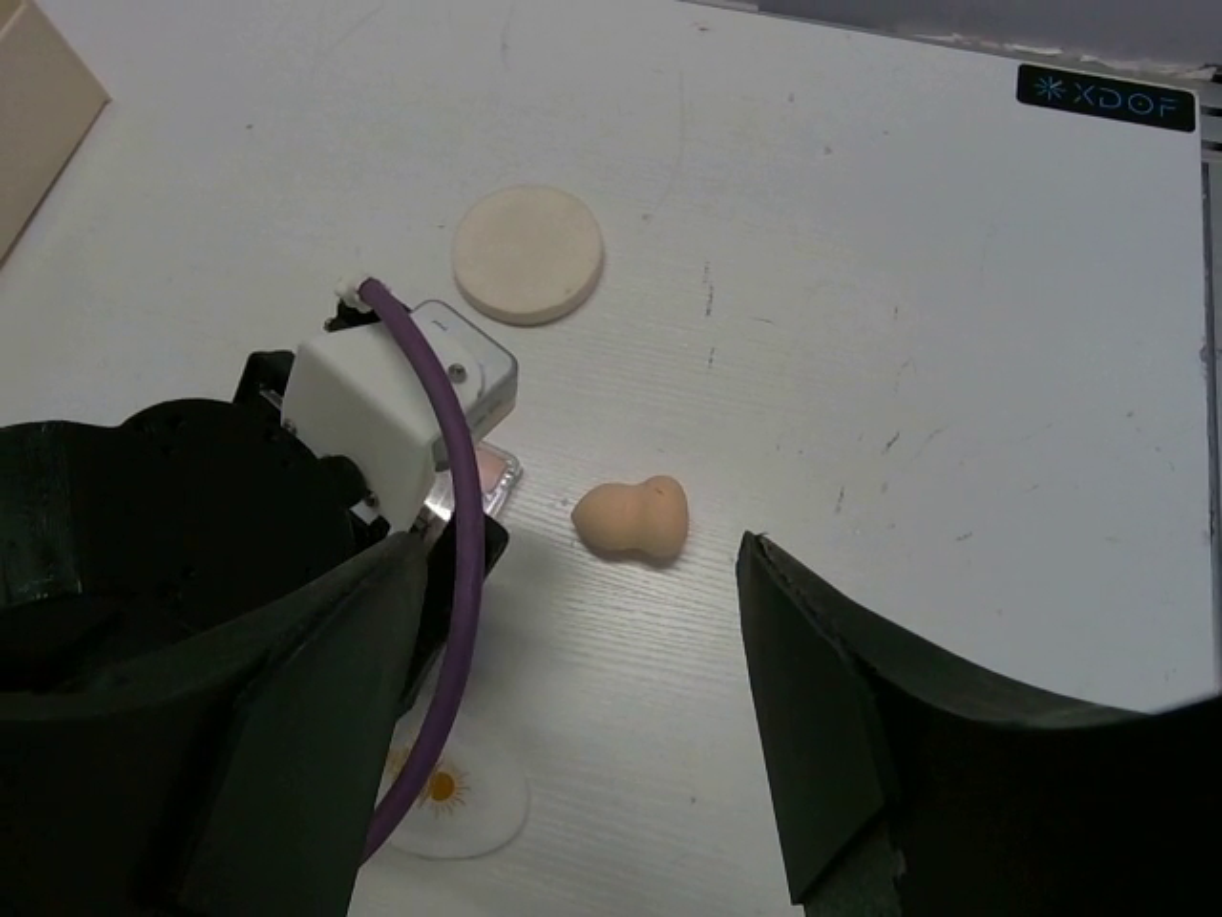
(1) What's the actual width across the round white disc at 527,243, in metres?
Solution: 0.086 metres
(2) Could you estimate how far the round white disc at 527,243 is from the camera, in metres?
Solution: 0.430 metres
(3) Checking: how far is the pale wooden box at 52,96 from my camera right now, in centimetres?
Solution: 45.1 centimetres
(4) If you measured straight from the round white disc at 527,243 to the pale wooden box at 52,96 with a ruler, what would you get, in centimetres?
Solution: 30.9 centimetres
